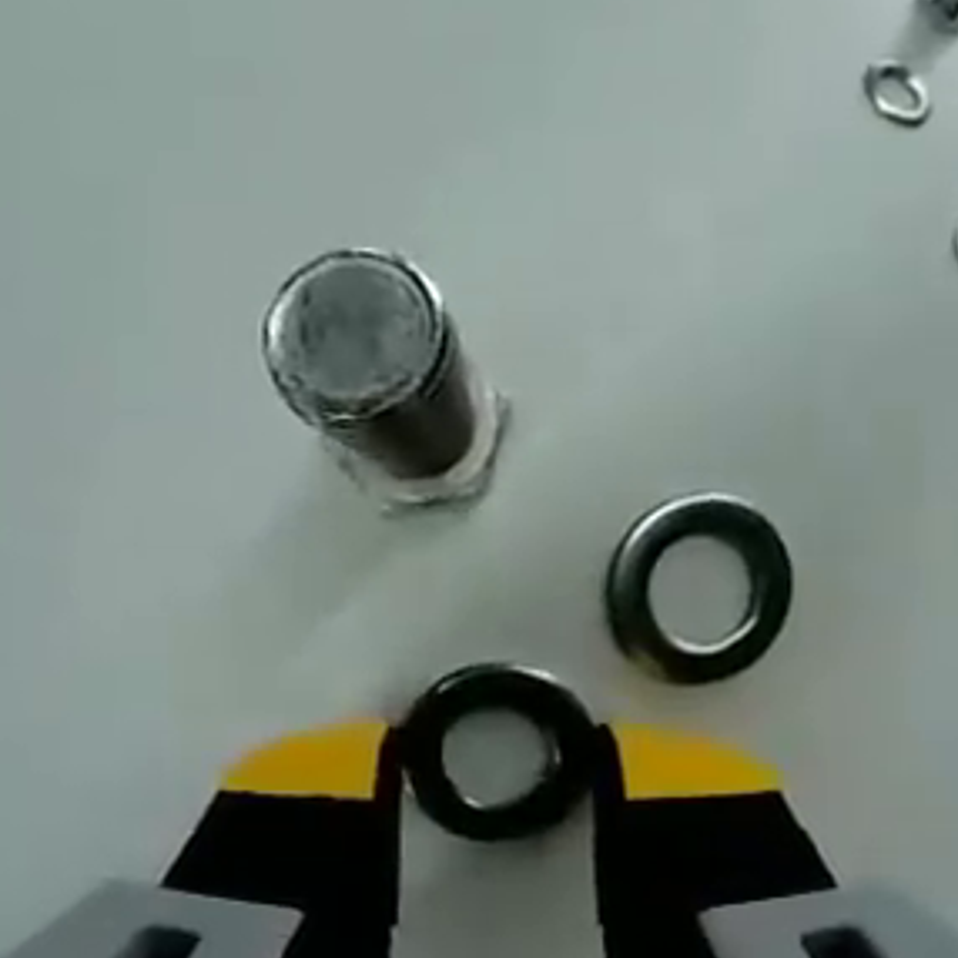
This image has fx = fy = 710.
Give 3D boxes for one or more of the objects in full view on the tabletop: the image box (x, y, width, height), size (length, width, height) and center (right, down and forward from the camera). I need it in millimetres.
- small metal bolt: [261, 248, 245, 258]; [23, 22, 67]; [-9, -9, 101] mm

